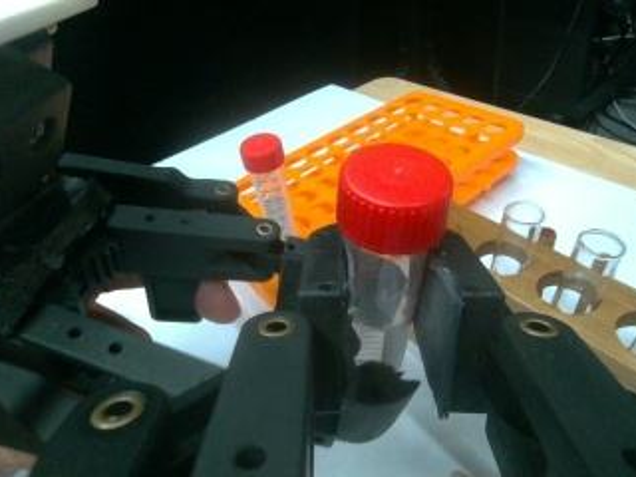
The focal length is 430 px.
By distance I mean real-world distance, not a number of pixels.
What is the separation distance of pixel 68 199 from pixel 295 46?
124.5cm

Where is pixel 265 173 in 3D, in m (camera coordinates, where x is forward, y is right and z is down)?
(0.210, -0.025, -0.031)

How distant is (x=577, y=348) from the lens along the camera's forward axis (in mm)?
59

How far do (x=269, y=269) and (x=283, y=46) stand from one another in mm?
1210

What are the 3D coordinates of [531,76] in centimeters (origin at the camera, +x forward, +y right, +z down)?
(138.8, 70.8, -53.7)

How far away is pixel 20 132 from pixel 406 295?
0.100 m

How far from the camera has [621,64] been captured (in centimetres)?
152.1

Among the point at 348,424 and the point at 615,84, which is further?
the point at 615,84

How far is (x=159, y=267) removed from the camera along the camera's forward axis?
136mm

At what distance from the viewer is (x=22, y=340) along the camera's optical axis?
0.097m

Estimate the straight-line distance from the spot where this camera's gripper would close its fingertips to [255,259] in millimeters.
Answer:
44

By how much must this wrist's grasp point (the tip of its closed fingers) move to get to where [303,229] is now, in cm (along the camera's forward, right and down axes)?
(16.9, -2.4, -1.2)

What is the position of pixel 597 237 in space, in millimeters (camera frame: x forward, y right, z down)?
(147, 99, 0)

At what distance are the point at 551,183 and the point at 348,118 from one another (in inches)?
9.46

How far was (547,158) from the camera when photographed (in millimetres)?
403

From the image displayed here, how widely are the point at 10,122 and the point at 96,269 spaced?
0.146ft

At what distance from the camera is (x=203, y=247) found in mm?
132

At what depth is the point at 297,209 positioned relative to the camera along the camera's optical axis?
298mm

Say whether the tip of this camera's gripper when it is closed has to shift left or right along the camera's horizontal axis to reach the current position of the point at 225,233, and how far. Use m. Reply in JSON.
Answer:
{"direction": "left", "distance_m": 0.042}

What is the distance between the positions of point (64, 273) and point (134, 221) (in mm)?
22

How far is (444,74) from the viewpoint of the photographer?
1574mm

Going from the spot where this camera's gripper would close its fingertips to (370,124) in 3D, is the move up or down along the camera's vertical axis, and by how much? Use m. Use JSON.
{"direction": "up", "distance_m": 0.106}

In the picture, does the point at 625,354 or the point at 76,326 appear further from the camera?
the point at 625,354

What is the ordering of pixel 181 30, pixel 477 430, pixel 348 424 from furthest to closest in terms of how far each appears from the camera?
pixel 181 30 > pixel 477 430 > pixel 348 424

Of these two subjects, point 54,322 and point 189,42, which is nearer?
point 54,322

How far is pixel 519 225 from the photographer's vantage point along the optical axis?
0.529 ft

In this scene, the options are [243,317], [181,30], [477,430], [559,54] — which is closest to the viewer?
[477,430]
